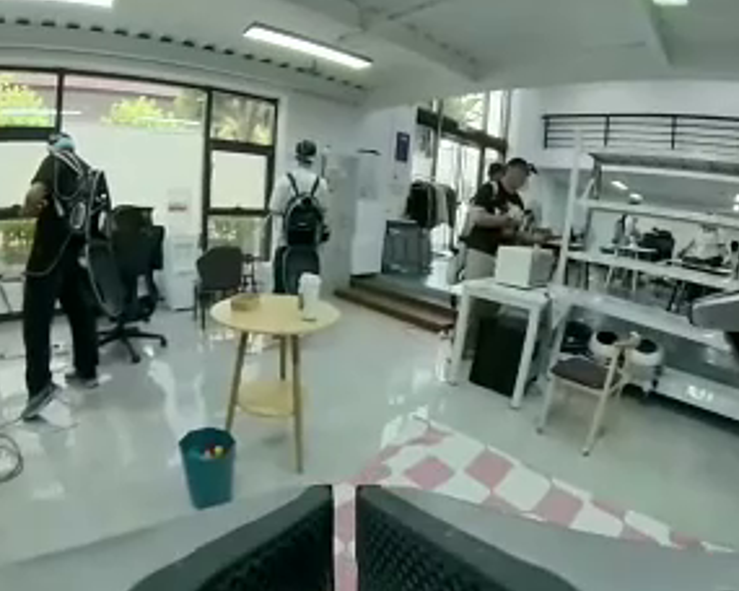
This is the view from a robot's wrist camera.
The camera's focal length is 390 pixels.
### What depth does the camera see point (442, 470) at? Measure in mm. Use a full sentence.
The depth of point (442, 470) is 684mm.

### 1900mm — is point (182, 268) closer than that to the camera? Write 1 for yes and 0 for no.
0

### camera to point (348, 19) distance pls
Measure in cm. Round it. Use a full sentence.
The distance between the lens and point (348, 19) is 304cm.

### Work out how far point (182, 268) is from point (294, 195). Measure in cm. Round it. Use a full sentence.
The segment joining point (182, 268) and point (294, 195) has a length of 198cm.

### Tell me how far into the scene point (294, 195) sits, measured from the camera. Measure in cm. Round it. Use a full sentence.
The z-distance from the camera to point (294, 195) is 322cm.

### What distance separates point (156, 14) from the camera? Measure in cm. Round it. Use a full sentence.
The range from the camera to point (156, 14) is 314cm.

